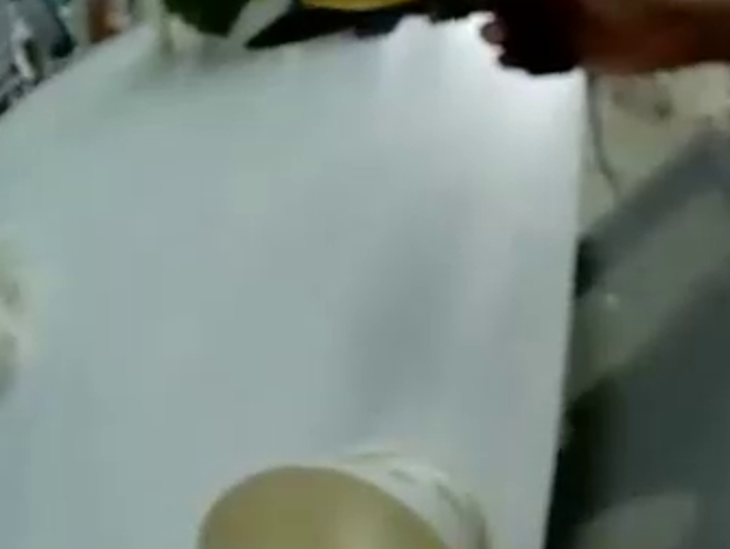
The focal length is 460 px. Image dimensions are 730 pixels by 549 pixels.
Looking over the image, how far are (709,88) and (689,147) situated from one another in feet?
10.19

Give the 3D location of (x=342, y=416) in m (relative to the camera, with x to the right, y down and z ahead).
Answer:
(-0.015, 0.084, 0.270)

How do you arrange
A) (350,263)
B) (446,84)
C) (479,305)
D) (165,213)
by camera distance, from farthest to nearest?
1. (446,84)
2. (165,213)
3. (350,263)
4. (479,305)

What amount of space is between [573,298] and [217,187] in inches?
13.79

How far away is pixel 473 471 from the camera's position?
24.0 cm

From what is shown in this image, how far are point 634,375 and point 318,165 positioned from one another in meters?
0.34

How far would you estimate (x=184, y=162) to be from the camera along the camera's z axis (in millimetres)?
487

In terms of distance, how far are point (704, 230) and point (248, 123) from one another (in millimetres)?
490

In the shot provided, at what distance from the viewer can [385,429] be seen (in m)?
0.26

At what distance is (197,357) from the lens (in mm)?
306

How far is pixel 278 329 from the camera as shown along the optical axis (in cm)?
31.9

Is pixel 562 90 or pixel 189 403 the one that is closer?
pixel 189 403

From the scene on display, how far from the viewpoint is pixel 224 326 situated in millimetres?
323

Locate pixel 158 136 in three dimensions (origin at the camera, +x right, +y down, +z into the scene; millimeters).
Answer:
(-271, -185, 542)

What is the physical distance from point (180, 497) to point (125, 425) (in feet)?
0.23

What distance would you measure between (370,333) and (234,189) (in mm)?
222

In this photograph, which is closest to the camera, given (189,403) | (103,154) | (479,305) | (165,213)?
(189,403)

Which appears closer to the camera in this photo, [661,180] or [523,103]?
[661,180]

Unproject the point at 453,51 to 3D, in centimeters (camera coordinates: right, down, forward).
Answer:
(12.6, -38.0, 71.1)

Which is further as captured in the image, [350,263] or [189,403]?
[350,263]

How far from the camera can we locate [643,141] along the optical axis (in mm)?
2023

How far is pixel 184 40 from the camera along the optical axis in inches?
33.25

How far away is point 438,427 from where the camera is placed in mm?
261
